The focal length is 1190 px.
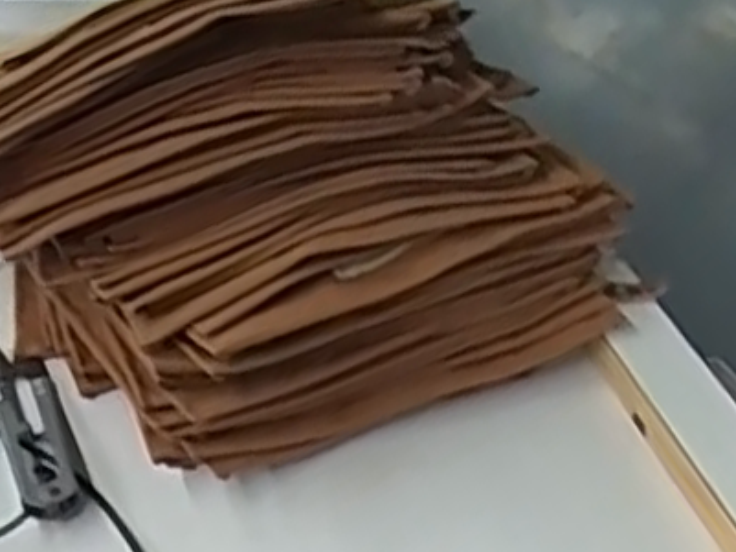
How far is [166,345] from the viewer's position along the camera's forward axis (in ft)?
1.266

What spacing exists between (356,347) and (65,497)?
109 mm

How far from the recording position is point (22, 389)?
435mm

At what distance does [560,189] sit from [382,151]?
0.069 meters

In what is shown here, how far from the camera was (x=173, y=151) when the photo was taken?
405mm

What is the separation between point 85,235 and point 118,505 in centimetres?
9.2

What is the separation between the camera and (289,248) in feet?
1.332

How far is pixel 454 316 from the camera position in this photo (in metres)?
0.428

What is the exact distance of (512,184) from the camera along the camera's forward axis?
43.7 centimetres

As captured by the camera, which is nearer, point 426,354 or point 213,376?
point 213,376

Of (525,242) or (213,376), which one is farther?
(525,242)

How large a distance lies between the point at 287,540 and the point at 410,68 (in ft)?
0.552

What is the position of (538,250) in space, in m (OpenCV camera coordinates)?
(0.061, -0.010, 0.434)

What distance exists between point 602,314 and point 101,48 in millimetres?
203

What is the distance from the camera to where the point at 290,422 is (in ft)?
1.340

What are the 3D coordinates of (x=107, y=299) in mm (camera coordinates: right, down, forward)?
(-88, 8, 395)

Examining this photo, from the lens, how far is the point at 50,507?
388 millimetres

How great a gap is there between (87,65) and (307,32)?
7.7cm

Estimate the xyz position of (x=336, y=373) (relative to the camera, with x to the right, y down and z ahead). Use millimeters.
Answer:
(-11, 33, 411)

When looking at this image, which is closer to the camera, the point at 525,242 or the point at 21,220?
the point at 21,220

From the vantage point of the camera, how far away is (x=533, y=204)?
1.431ft
